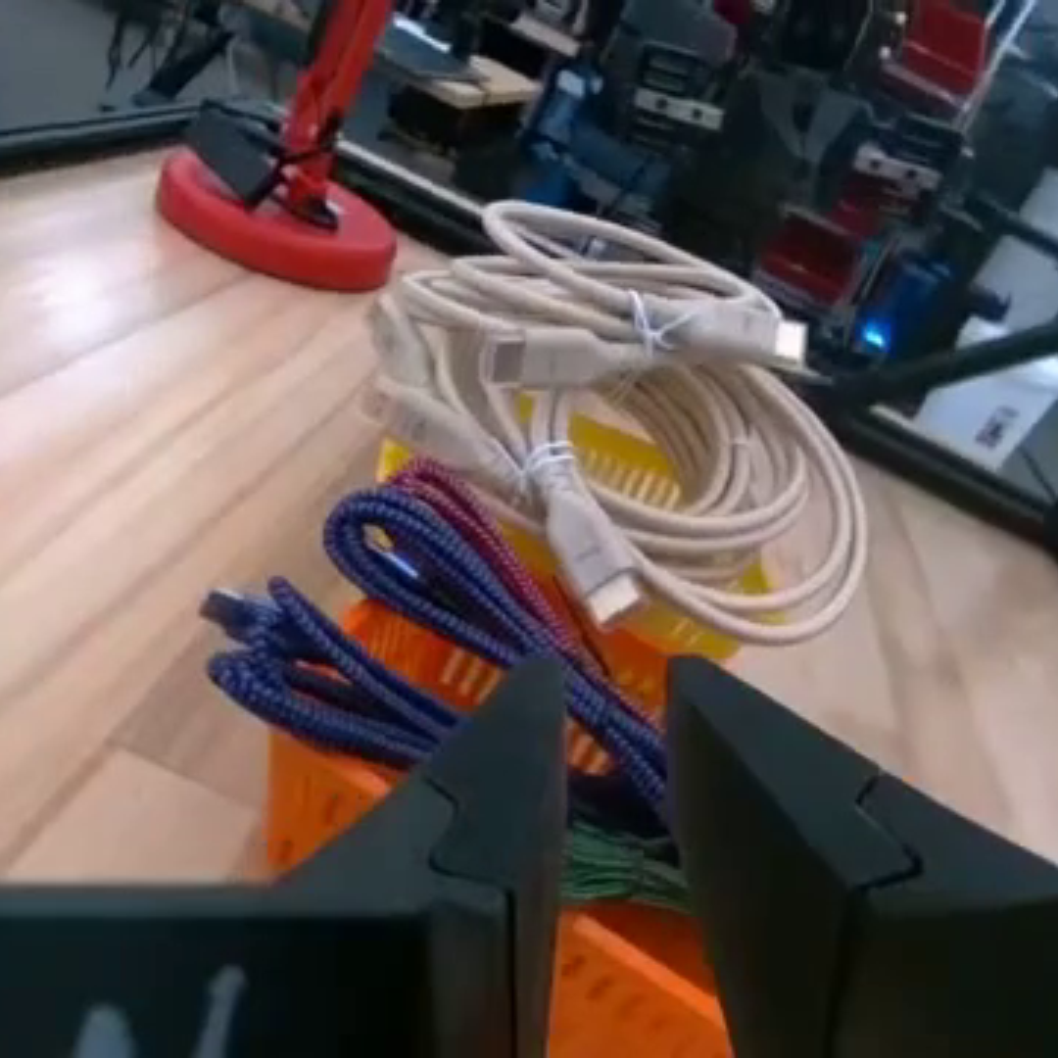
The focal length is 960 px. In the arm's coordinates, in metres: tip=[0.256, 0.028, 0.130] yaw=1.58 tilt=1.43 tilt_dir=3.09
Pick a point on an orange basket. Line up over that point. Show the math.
Orange basket: pixel (633, 994)
Going straight down, the gripper lands: below the picture
Offset right in the picture ≈ 0.052 m
Offset up in the picture ≈ 0.040 m
Picture right, in the arm's axes = (cos(yaw), sin(yaw)) = (cos(1.58), sin(1.58)) = (-0.009, 1.000)
Picture up, in the arm's axes = (-sin(yaw), cos(yaw)) = (-1.000, -0.009)
Move = offset right * picture right + offset up * picture up = 0.052 * (-0.009, 1.000) + 0.040 * (-1.000, -0.009) = (-0.040, 0.052) m
Goal = tip + move = (0.256, 0.028) + (-0.040, 0.052) = (0.216, 0.080) m
Length of the move = sqrt((-0.040)^2 + 0.052^2) = 0.066 m
Lined up to begin with (within 0.02 m)? 0.066 >= 0.02, so no
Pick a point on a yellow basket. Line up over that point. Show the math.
Yellow basket: pixel (627, 465)
Going straight down, the gripper lands: below the picture
Offset right in the picture ≈ 0.068 m
Offset up in the picture ≈ 0.293 m
Picture right, in the arm's axes = (cos(yaw), sin(yaw)) = (cos(1.58), sin(1.58)) = (-0.009, 1.000)
Picture up, in the arm's axes = (-sin(yaw), cos(yaw)) = (-1.000, -0.009)
Move = offset right * picture right + offset up * picture up = 0.068 * (-0.009, 1.000) + 0.293 * (-1.000, -0.009) = (-0.294, 0.065) m
Goal = tip + move = (0.256, 0.028) + (-0.294, 0.065) = (-0.038, 0.093) m
Length of the move = sqrt((-0.294)^2 + 0.065^2) = 0.301 m
Lined up to begin with (within 0.02 m)? 0.301 >= 0.02, so no
